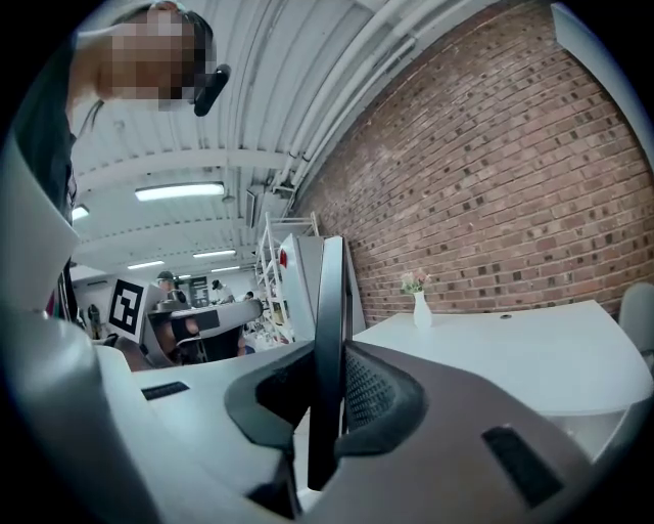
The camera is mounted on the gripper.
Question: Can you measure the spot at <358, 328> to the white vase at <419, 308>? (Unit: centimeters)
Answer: 75.3

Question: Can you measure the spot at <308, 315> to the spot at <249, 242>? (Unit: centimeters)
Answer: 369.9

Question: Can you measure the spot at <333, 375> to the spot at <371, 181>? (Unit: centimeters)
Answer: 144.3

